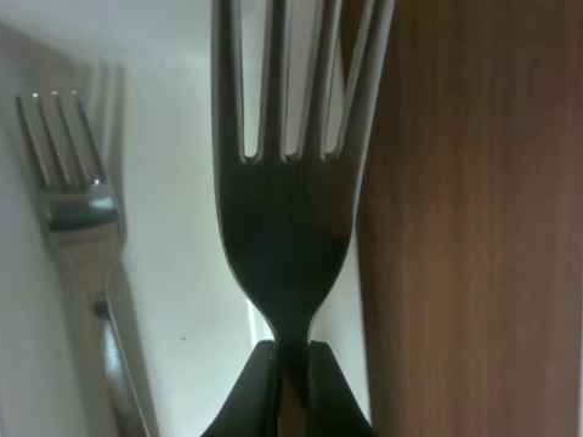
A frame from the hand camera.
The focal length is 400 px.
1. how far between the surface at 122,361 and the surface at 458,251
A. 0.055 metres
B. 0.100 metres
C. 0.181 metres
C
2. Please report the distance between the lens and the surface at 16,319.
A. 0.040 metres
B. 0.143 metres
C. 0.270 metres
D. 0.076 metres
B
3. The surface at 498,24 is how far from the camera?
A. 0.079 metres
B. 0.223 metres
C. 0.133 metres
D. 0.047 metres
B
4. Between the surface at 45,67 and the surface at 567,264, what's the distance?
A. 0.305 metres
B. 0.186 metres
A
